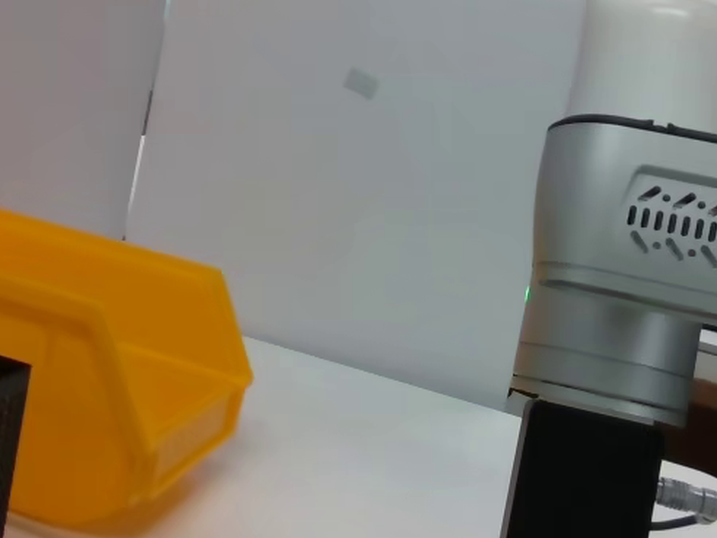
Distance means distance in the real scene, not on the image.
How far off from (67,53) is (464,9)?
0.348 metres

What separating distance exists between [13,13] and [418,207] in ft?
1.251

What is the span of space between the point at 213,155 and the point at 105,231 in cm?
12.6

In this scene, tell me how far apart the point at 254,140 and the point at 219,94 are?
0.182ft

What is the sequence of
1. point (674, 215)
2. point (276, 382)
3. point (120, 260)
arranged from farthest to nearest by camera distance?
point (276, 382) → point (120, 260) → point (674, 215)

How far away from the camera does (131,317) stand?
0.553 m

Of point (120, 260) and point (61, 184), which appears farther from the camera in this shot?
point (61, 184)

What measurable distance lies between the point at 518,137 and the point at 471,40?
99 mm

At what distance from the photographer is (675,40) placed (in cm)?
33.0

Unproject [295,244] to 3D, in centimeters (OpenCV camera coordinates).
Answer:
(-6.1, -2.4, 86.0)

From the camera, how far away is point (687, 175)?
30.4 cm

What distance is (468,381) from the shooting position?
0.846m

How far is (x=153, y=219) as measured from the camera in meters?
0.879

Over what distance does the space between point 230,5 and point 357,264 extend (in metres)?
0.273

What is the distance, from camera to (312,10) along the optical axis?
83.0cm

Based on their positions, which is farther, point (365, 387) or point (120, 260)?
point (365, 387)

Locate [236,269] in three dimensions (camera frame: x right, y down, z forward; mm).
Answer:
(-119, 0, 873)

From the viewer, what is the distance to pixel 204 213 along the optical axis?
0.871 m

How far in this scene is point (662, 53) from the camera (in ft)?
1.084

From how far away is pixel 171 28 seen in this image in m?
0.851

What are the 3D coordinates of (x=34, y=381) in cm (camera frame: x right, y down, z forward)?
(-15.3, 5.3, 42.8)

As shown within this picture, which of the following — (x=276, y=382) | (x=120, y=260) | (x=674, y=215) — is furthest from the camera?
(x=276, y=382)
